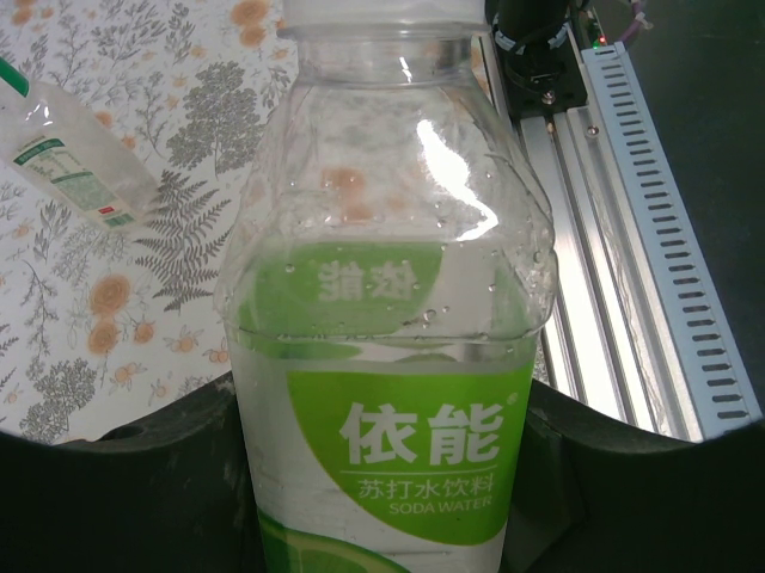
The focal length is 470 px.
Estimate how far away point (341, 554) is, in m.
0.085
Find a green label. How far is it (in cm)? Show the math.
Pixel: (421, 447)
Edge pixels: (318, 460), (516, 454)
Apparent size = √((516 − 318)² + (460 − 454)²) = 198 px
True size ≈ 3.4 cm
Depth = focal length × true size / apparent size = 470 × 3.4 / 198 = 8.1 cm
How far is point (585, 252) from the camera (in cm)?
37.5
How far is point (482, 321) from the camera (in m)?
0.070
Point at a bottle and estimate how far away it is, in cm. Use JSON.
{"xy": [54, 142], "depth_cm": 35.0}
